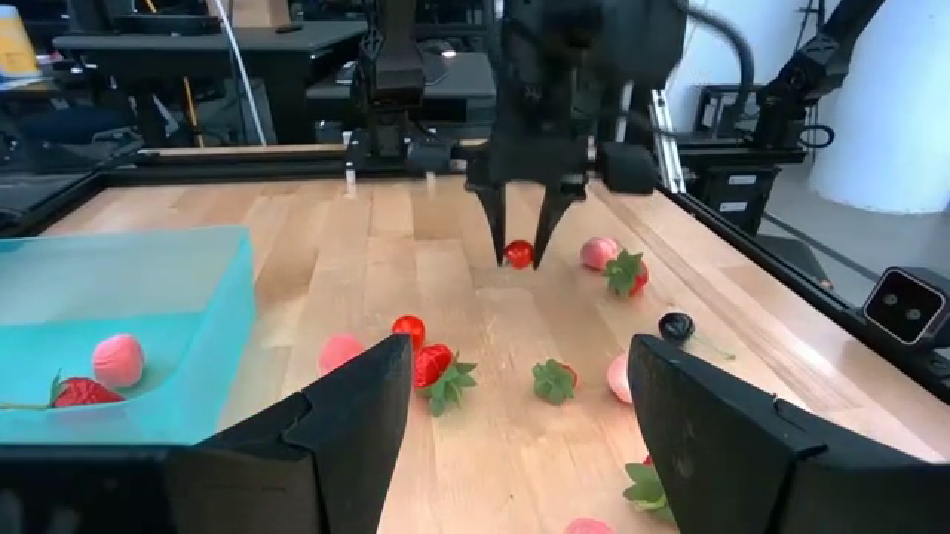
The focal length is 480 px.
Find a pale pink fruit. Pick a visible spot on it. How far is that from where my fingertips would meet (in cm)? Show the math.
Where the fingertips would meet: pixel (523, 355), depth ≈ 11.0 cm
Pale pink fruit: pixel (601, 249), depth ≈ 43.9 cm
Ahead = object depth − fingertip depth = 43.9 − 11.0 = 32.9 cm
Right of the fingertips ≈ 10.2 cm
Down from the fingertips ≈ -3.9 cm
Straight-line distance = √(ahead² + right² + down²) = √(32.9² + 10.2² + (-3.9)²) = 34.7 cm
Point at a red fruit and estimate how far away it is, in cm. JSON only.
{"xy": [520, 251], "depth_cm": 39.5}
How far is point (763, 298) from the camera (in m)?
0.41
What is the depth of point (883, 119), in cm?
267.4
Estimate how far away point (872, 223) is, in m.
2.66
